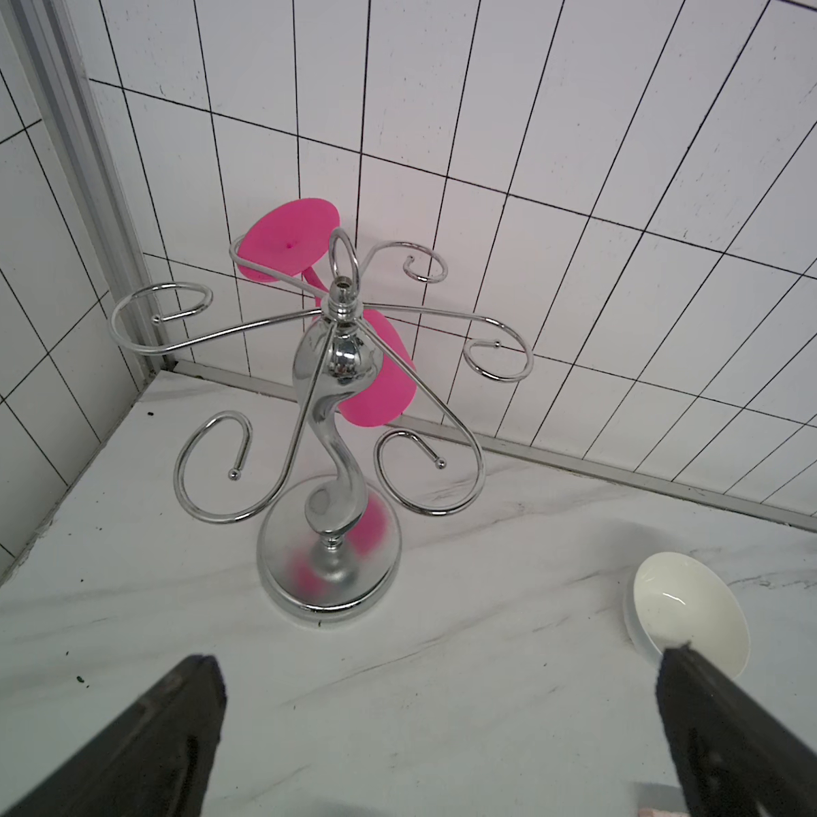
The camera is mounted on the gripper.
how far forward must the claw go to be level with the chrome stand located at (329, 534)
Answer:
27 cm more.
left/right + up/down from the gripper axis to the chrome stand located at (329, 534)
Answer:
Move 9 cm left and 20 cm down.
